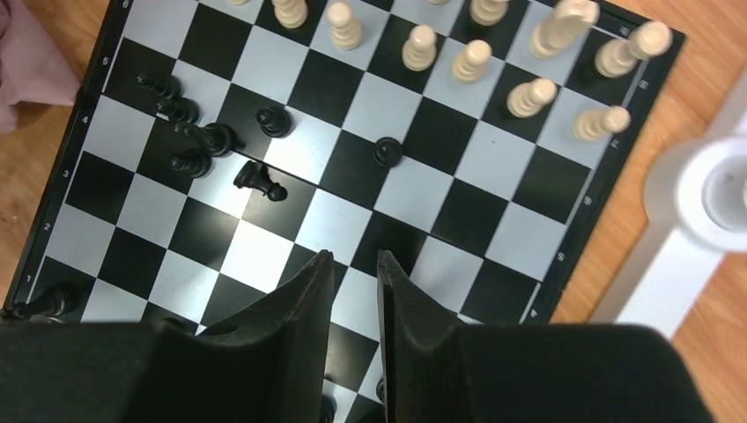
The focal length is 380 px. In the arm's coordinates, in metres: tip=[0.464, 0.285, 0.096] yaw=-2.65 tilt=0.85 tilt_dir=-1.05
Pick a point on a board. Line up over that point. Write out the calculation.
Board: pixel (169, 246)
Going straight down, the gripper lands at: (361, 244)
Error right in the image ≈ -0.105 m
Error up in the image ≈ -0.002 m
Image right, in the arm's axes = (cos(yaw), sin(yaw)) = (cos(-2.65), sin(-2.65)) = (-0.882, -0.472)
Image up, in the arm's axes = (-sin(yaw), cos(yaw)) = (0.472, -0.882)
Move = error right × image right + error up × image up = -0.105 × (-0.882, -0.472) + (-0.002) × (0.472, -0.882) = (0.092, 0.051) m
Target = tip + move = (0.464, 0.285) + (0.092, 0.051) = (0.556, 0.336) m
Length of the move = √(0.092² + 0.051²) = 0.105 m
Lined up before the move (within 0.02 m)? 0.105 ≥ 0.02, so no
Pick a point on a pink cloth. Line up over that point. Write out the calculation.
Pink cloth: pixel (37, 77)
Going straight down, the gripper lands at: (361, 244)
Error right in the image ≈ -0.161 m
Error up in the image ≈ 0.084 m
Image right, in the arm's axes = (cos(yaw), sin(yaw)) = (cos(-2.65), sin(-2.65)) = (-0.882, -0.472)
Image up, in the arm's axes = (-sin(yaw), cos(yaw)) = (0.472, -0.882)
Move = error right × image right + error up × image up = -0.161 × (-0.882, -0.472) + 0.084 × (0.472, -0.882) = (0.182, 0.002) m
Target = tip + move = (0.464, 0.285) + (0.182, 0.002) = (0.646, 0.287) m
Length of the move = √(0.182² + 0.002²) = 0.182 m
Lined up before the move (within 0.02 m)? 0.182 ≥ 0.02, so no
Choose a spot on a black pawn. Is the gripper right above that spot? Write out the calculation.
Black pawn: pixel (273, 118)
Going straight down, the gripper lands at: (361, 244)
Error right in the image ≈ -0.042 m
Error up in the image ≈ 0.062 m
Image right, in the arm's axes = (cos(yaw), sin(yaw)) = (cos(-2.65), sin(-2.65)) = (-0.882, -0.472)
Image up, in the arm's axes = (-sin(yaw), cos(yaw)) = (0.472, -0.882)
Move = error right × image right + error up × image up = -0.042 × (-0.882, -0.472) + 0.062 × (0.472, -0.882) = (0.066, -0.035) m
Target = tip + move = (0.464, 0.285) + (0.066, -0.035) = (0.530, 0.250) m
Length of the move = √(0.066² + (-0.035)²) = 0.075 m
Lined up (within 0.02 m)? 0.075 ≥ 0.02, so no
